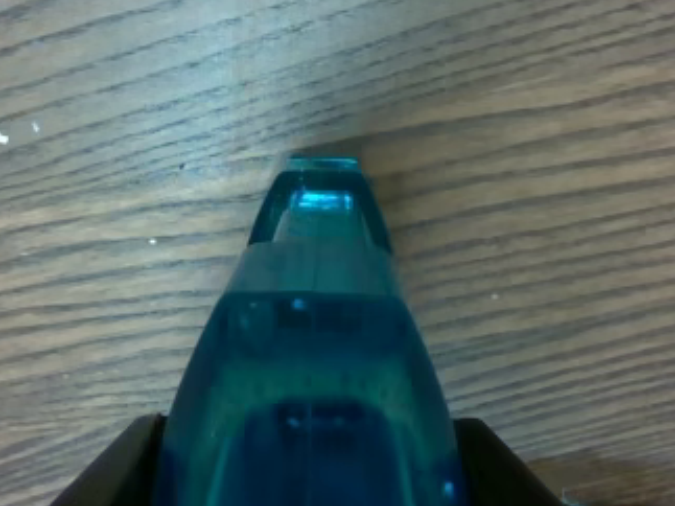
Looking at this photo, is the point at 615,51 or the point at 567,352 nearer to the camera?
the point at 615,51

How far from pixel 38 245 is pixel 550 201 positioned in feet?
0.50

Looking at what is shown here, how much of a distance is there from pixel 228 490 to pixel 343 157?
0.13 m

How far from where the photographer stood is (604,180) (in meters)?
0.20

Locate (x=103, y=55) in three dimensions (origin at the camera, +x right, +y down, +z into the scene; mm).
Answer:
(-66, -56, 184)

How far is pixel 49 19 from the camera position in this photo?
18.2 centimetres

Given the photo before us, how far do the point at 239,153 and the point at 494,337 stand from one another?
0.09 metres

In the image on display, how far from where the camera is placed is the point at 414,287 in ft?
0.67

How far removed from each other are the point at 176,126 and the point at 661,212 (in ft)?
0.47

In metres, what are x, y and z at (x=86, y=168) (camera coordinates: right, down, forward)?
(-0.073, -0.025, 0.193)

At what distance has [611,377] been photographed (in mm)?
214

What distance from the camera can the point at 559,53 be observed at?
18.8 centimetres

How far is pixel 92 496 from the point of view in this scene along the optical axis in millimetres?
72

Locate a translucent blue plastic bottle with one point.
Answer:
[306, 337]

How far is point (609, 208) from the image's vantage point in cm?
20.0

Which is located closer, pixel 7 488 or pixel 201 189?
pixel 201 189

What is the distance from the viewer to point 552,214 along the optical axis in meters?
0.20
